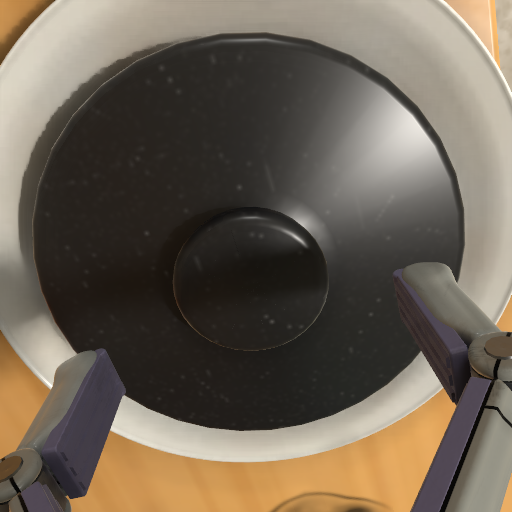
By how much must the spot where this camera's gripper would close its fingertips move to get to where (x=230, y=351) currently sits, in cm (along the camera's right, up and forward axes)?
(-0.8, -1.2, 5.1)

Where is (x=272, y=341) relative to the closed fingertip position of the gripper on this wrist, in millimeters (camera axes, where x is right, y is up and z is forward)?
(6, -5, 35)

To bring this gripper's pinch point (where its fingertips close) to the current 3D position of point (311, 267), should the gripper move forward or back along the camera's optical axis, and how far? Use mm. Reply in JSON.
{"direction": "forward", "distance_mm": 24}

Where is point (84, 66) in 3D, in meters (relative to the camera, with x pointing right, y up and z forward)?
(-0.054, 0.060, 0.156)

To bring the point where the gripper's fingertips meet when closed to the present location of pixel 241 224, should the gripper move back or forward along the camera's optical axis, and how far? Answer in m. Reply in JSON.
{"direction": "forward", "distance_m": 0.018}

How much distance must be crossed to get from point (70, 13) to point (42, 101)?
0.097ft

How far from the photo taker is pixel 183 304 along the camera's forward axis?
157mm

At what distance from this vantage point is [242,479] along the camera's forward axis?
0.818 feet

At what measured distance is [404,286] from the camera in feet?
0.386

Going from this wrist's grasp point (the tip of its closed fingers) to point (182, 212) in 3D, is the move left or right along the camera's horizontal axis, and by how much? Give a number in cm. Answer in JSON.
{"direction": "left", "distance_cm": 2.3}

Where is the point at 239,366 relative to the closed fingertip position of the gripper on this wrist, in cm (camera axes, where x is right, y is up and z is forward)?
(-0.5, -1.8, 5.4)

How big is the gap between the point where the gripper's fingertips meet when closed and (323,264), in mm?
39

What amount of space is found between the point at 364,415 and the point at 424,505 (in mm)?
150

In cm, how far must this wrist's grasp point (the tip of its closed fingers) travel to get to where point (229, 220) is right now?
3.9

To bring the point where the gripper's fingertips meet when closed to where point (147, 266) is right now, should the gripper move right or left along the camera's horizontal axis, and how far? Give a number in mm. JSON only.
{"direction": "left", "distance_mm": 35}

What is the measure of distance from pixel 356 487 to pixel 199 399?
0.384 ft

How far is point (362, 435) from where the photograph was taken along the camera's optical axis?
0.698 feet

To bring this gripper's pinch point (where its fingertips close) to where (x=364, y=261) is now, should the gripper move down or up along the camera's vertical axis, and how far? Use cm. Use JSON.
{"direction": "up", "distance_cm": 2.1}

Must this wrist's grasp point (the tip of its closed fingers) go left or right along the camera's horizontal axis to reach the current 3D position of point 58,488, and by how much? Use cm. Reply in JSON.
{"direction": "left", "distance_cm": 4.1}

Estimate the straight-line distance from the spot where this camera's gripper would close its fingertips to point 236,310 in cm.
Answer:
3.0
